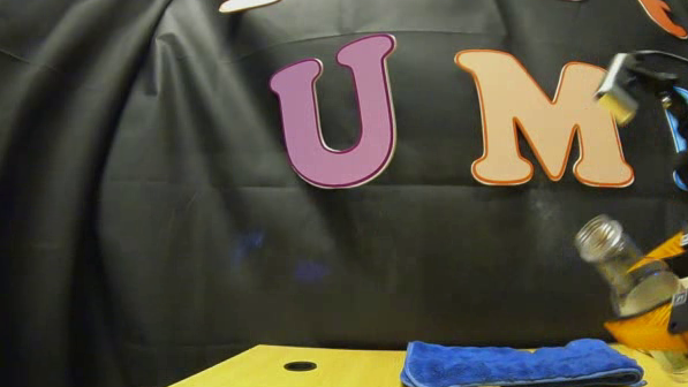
What is the depth value of the surface at x=566, y=69 (cm)?
=> 64cm.
Figure out whether the surface at x=561, y=219 or the surface at x=254, y=367 is nearer the camera.
=> The surface at x=254, y=367.
Looking at this photo, what's the depth of the surface at x=120, y=86 (cm)?
=> 66cm.
need distance the surface at x=417, y=380 to the surface at x=358, y=230
[cm]
=> 33cm.
depth from camera for the surface at x=119, y=280
[cm]
=> 57cm.
